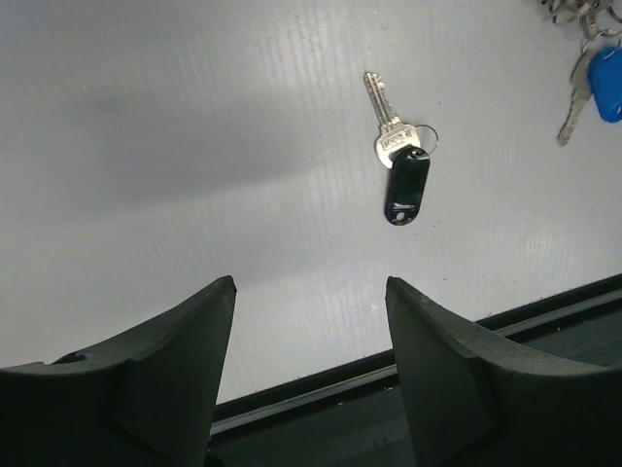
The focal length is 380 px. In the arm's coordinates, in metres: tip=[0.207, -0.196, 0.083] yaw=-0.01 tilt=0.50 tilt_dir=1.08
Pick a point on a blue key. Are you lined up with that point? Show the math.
Blue key: pixel (605, 67)
Spot straight below the gripper: (279, 216)
Error right in the image ≈ 0.180 m
Error up in the image ≈ 0.075 m
Image right, in the arm's axes = (cos(yaw), sin(yaw)) = (cos(-0.01), sin(-0.01)) = (1.000, -0.010)
Image up, in the arm's axes = (-sin(yaw), cos(yaw)) = (0.010, 1.000)
Move = error right × image right + error up × image up = 0.180 × (1.000, -0.010) + 0.075 × (0.010, 1.000) = (0.181, 0.073) m
Target = tip + move = (0.207, -0.196) + (0.181, 0.073) = (0.388, -0.123) m
Distance to move = √(0.181² + 0.073²) = 0.195 m
Lined up (within 0.02 m)? 0.195 ≥ 0.02, so no
